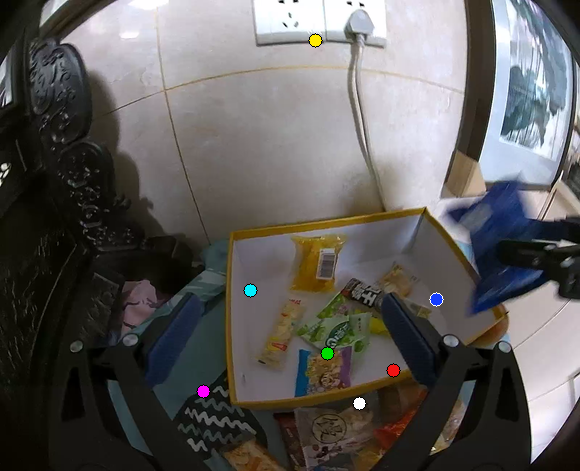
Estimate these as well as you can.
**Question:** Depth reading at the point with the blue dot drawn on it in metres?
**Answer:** 0.309m

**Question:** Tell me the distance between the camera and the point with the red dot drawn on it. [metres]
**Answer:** 0.239m

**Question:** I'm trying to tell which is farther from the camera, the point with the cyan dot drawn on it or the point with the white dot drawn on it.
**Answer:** The point with the cyan dot drawn on it

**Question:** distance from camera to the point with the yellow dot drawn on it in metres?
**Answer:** 0.198m

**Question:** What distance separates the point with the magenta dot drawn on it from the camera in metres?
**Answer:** 0.228m

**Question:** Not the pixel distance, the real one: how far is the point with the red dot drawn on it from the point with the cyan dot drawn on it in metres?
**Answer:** 0.260m

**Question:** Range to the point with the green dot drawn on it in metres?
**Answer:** 0.267m

